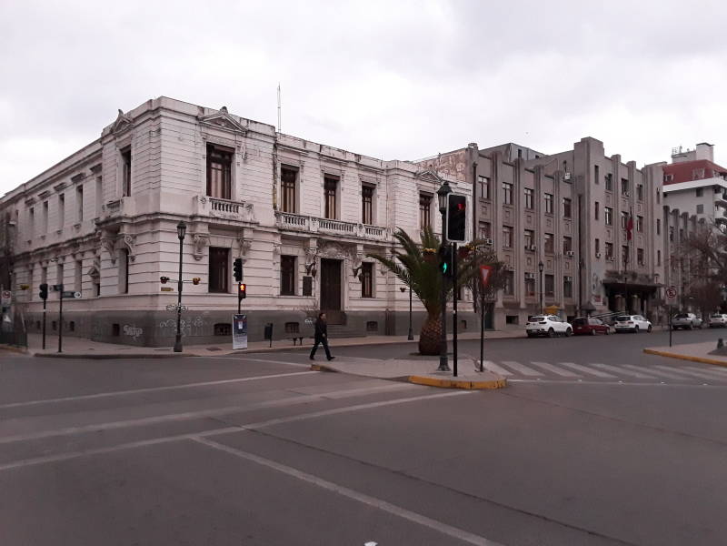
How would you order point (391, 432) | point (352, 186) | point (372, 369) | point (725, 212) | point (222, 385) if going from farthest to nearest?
point (352, 186) → point (725, 212) → point (372, 369) → point (222, 385) → point (391, 432)

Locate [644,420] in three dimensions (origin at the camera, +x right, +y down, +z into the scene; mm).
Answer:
(4502, 2364, 9633)

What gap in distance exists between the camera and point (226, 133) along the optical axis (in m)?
30.1

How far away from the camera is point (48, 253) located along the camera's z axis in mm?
39938

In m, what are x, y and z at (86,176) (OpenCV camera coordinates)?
(-16.08, -5.57, 34.97)

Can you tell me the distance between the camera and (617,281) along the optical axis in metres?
58.4

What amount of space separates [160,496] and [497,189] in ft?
148

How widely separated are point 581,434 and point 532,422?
942 millimetres

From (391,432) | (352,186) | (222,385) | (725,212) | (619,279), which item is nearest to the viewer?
(391,432)

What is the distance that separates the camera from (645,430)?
884 cm

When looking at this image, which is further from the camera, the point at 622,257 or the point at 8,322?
the point at 622,257

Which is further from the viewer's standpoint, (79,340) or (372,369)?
(79,340)

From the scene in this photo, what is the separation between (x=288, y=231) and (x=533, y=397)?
2212 cm

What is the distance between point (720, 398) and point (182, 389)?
1136cm

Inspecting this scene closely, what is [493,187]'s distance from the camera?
4812cm

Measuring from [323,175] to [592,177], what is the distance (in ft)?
107

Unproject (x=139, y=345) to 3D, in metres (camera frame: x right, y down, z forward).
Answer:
(-10.31, 3.33, 27.70)

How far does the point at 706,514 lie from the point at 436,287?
17354 millimetres

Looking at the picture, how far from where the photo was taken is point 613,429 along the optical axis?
887 cm

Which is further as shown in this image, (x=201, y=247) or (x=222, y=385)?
(x=201, y=247)

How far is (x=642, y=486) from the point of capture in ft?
19.8

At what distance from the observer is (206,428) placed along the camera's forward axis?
890 cm

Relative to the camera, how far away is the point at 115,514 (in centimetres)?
516
